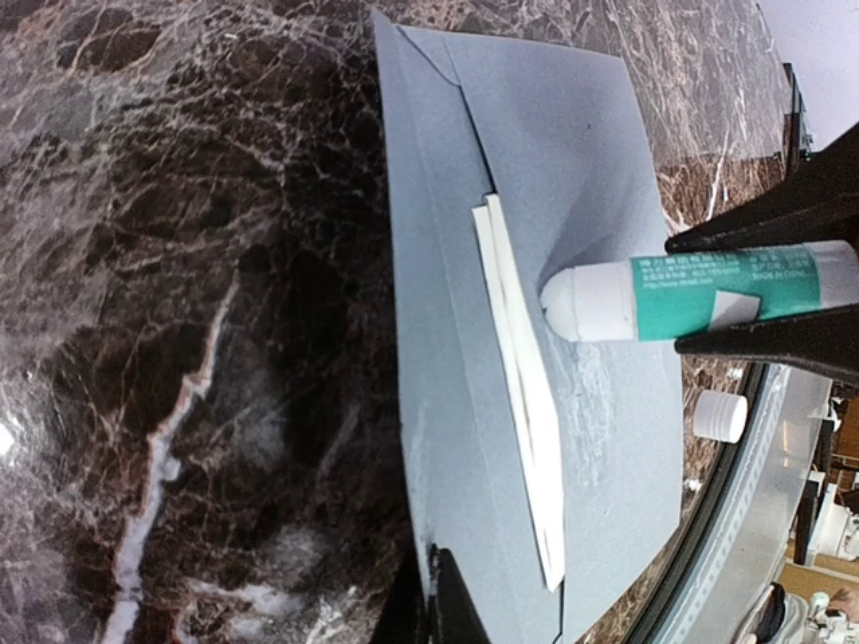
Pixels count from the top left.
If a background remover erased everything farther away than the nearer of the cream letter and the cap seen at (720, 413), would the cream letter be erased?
no

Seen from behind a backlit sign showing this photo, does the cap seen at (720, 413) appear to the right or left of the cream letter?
left

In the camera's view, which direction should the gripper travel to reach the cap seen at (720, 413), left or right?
right

